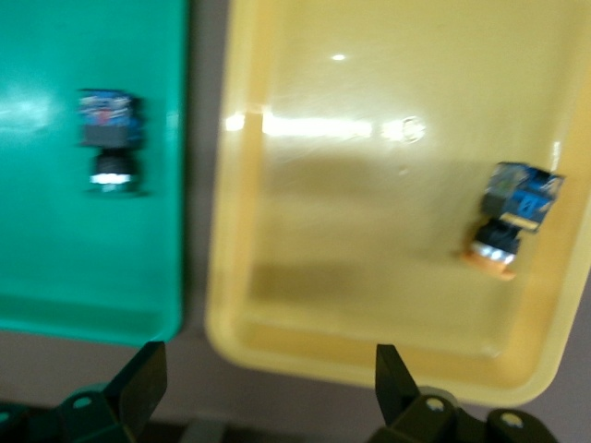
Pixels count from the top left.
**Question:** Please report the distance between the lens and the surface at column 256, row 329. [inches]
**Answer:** 11.6 inches

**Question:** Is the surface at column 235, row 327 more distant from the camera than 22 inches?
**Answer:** Nope

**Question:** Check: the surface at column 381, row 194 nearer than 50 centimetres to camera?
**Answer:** Yep

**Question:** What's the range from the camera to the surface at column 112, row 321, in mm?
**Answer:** 302 millimetres

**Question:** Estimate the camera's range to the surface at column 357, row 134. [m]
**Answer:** 0.265 metres

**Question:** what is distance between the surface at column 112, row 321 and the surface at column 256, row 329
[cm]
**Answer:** 12.4 centimetres

